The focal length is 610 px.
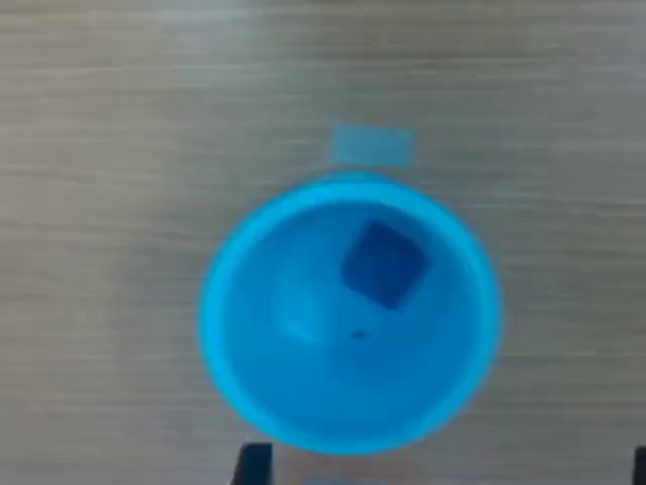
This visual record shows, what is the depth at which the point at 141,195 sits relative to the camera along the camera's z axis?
10.69 inches

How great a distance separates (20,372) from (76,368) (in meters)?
0.027

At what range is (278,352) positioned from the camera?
257 mm

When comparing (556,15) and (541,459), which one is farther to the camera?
(541,459)

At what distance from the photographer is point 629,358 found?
0.285m

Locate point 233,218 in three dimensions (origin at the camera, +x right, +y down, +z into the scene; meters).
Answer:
(-0.039, -0.011, 0.273)

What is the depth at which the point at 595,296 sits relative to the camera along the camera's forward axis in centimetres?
27.7

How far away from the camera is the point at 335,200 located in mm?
194

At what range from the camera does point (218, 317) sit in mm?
210

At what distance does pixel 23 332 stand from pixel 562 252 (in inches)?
9.84

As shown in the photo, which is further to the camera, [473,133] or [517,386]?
[517,386]

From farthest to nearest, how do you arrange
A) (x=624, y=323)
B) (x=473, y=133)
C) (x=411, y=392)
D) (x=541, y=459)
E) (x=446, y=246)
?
(x=541, y=459) > (x=624, y=323) > (x=473, y=133) > (x=411, y=392) > (x=446, y=246)

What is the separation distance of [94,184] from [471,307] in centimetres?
16.9

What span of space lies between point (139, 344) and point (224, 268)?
0.371ft

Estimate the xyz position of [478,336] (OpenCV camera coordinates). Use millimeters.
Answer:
(52, 31, 205)

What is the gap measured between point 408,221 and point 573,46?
9.4 cm

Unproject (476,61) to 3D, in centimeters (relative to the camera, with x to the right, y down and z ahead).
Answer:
(6.2, -7.4, 25.0)

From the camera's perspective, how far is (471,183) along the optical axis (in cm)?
26.5

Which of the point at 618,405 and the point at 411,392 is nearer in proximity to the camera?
the point at 411,392

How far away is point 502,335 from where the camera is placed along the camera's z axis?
0.285 metres

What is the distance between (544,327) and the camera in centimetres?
28.3

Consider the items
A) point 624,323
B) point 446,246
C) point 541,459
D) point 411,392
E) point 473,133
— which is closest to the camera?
point 446,246

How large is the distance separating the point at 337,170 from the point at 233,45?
66 mm
